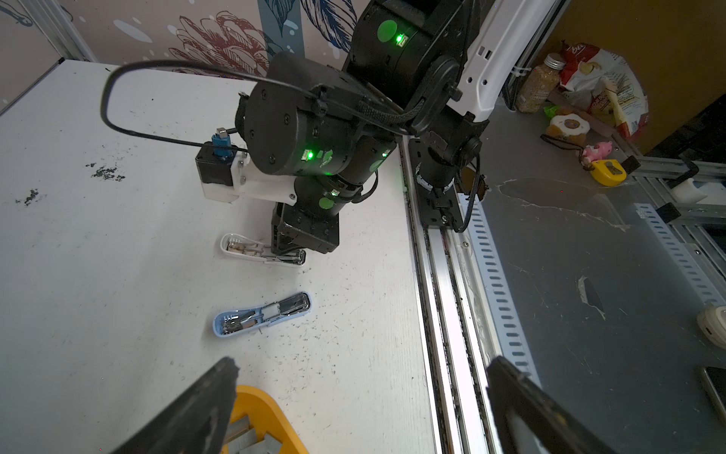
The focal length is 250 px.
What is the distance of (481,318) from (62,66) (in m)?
0.90

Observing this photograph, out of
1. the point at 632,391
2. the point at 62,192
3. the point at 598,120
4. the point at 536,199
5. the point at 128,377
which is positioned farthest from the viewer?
the point at 598,120

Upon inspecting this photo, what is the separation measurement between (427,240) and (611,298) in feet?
0.96

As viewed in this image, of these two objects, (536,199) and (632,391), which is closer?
(632,391)

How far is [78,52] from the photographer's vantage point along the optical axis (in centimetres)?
56.7

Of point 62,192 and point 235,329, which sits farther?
point 62,192

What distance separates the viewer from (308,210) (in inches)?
10.39

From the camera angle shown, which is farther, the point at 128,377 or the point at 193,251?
the point at 193,251

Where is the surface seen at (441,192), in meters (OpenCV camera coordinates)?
(0.143, -0.048, 0.457)

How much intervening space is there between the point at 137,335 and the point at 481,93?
1.623 feet

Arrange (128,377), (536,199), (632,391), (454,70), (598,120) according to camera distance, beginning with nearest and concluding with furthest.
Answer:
(454,70) → (128,377) → (632,391) → (536,199) → (598,120)

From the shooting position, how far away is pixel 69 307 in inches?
11.97

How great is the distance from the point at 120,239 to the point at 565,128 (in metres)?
0.85

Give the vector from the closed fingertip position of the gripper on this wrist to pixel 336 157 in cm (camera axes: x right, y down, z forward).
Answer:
(-1.7, -9.4, 9.0)

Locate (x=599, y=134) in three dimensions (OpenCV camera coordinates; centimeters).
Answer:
(56.2, -19.1, 60.2)

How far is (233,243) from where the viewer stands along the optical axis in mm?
371

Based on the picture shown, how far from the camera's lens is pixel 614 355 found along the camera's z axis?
0.35 metres

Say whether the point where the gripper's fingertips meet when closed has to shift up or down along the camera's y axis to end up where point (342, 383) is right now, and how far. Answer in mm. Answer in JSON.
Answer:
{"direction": "down", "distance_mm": 126}

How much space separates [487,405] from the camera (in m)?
0.30

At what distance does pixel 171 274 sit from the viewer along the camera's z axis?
1.110 feet

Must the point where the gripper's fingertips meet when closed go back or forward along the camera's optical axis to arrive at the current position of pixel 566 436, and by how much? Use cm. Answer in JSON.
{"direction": "back", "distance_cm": 3.3}

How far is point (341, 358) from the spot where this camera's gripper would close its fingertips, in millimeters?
243

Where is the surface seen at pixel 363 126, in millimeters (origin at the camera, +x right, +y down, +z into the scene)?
(1, -64, 187)

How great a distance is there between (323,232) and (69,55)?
75.7cm

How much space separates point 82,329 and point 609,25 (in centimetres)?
104.3

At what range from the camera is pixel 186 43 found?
1.859 feet

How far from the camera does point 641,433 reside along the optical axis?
1.009ft
